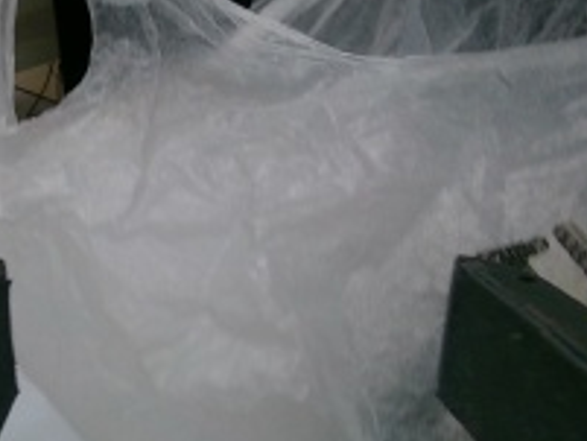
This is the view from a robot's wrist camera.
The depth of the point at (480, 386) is 4 inches.
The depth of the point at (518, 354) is 3 inches.
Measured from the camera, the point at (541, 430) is 3 inches away.
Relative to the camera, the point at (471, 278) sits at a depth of 4 inches.
